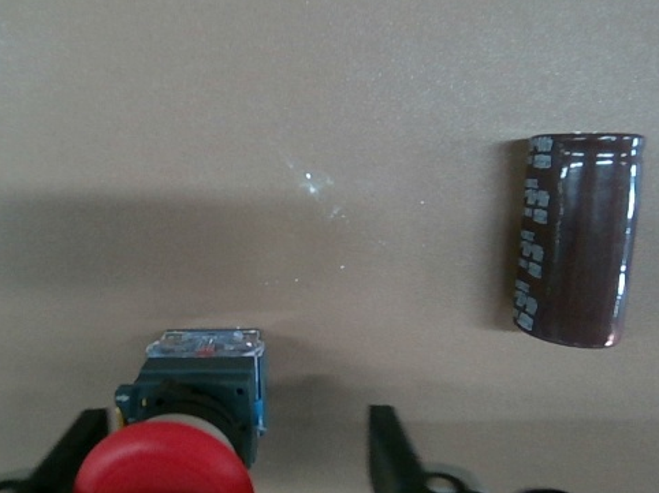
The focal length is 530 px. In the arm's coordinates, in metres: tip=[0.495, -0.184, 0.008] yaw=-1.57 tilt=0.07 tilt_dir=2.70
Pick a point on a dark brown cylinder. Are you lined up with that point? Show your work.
Dark brown cylinder: pixel (576, 238)
Where the gripper would land: (240, 427)
Offset right in the picture: about 0.098 m
Offset up in the picture: about 0.059 m
Picture right, in the arm's axes = (cos(yaw), sin(yaw)) = (cos(-1.57), sin(-1.57)) = (0.001, -1.000)
Picture up, in the arm's axes = (-sin(yaw), cos(yaw)) = (1.000, 0.001)
Move = offset right * picture right + offset up * picture up = 0.098 * (0.001, -1.000) + 0.059 * (1.000, 0.001) = (0.059, -0.098) m
Goal = tip + move = (0.495, -0.184) + (0.059, -0.098) = (0.554, -0.282) m
Length of the move = sqrt(0.059^2 + (-0.098)^2) = 0.114 m
Lined up (within 0.02 m)? 0.114 >= 0.02, so no
